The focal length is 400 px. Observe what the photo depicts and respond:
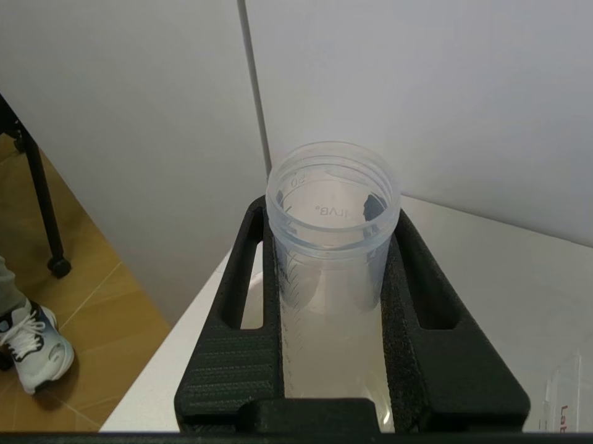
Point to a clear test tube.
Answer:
(331, 259)

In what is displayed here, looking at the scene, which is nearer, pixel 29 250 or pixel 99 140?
pixel 99 140

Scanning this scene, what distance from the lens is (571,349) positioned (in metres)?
0.217

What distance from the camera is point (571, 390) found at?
0.202 metres

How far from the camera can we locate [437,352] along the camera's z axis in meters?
0.072

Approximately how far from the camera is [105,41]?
1.148 ft

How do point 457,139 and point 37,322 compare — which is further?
point 37,322

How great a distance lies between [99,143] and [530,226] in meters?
0.490

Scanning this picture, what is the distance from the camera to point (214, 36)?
11.33 inches

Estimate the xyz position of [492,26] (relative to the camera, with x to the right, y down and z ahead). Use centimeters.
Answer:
(10.0, -10.0, 20.2)

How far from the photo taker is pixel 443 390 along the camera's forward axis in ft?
0.216

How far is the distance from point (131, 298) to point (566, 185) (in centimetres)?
119.3

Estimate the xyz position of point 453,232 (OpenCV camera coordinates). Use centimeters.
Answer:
(11.2, 0.8, 28.8)

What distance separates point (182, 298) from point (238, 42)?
68.1cm

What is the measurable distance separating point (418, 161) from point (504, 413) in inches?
9.43

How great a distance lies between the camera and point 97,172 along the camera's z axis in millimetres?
583

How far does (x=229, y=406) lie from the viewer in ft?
0.213

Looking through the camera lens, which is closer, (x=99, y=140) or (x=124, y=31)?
(x=124, y=31)
